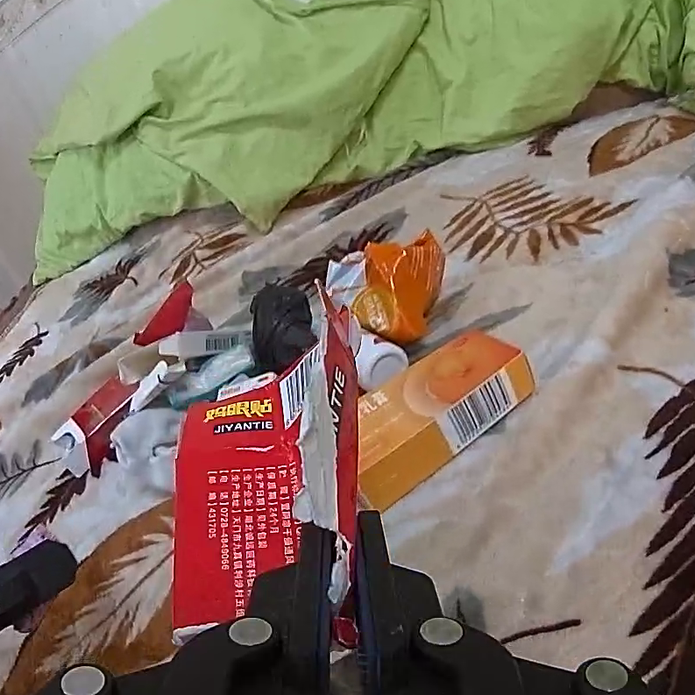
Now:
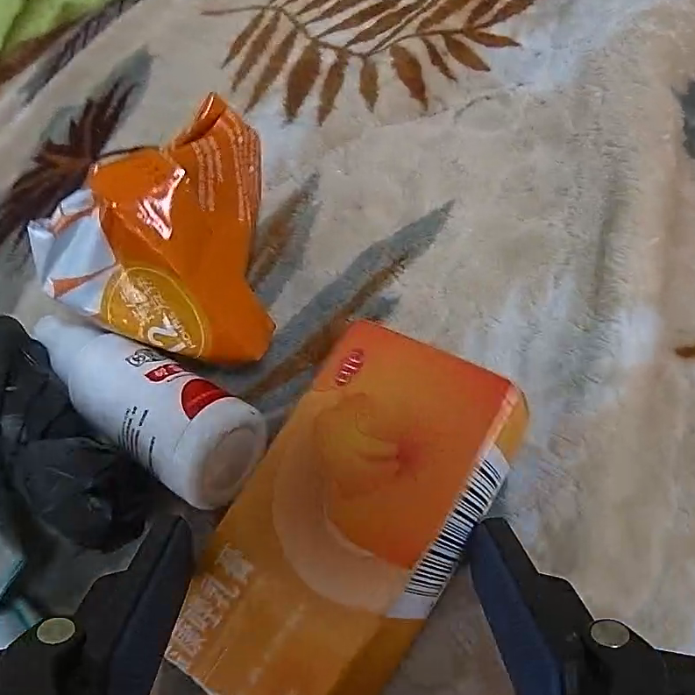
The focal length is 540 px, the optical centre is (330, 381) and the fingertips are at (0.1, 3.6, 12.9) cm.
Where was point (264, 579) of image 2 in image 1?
[390, 404]
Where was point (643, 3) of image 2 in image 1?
[672, 203]
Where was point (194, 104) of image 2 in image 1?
[418, 233]
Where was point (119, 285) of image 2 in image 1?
[363, 296]
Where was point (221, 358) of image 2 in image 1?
[399, 337]
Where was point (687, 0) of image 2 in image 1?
out of view
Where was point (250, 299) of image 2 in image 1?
[422, 322]
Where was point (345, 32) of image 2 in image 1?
[512, 220]
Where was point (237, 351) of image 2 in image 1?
[408, 334]
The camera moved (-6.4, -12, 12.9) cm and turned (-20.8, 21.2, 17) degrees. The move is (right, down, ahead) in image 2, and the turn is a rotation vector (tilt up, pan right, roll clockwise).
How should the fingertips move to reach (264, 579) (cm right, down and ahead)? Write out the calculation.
Match in image 1: (390, 404)
Lens distortion: small
Without the rotation = (390, 404) rotated by (20.8, -21.2, -17) degrees = (158, 211)
Parallax in y = 211 - 579 = -368 px
Pixels from centre = 211 - 381 = -170 px
Depth = (focal length * move down - pixels from centre * move ahead) / parallax = (540 * (-12) - (-170) * 12.9) / (-368) = (-6480 - (-2193)) / (-368) = -4287 / (-368) = 11.6 cm
Right of the camera ~ -1.5 cm
Down from the camera ~ 4.5 cm
From the fingertips = (right, down, depth) - fingertips = (-1.5, 4.5, 11.6) - (0.1, 3.6, 12.9) = (-1.6, 0.9, -1.3) cm
Between the fingers? yes
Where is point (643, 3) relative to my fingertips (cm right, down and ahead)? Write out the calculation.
Match in image 1: (672, 203)
Lens distortion: too large to triangulate
Estimated depth ~ 14.9 cm
Right of the camera ~ 12.6 cm
Down from the camera ~ -15.3 cm
From the fingertips = (right, down, depth) - fingertips = (12.6, -15.3, 14.9) - (0.1, 3.6, 12.9) = (12.5, -18.9, 2.0) cm
Between the fingers? no
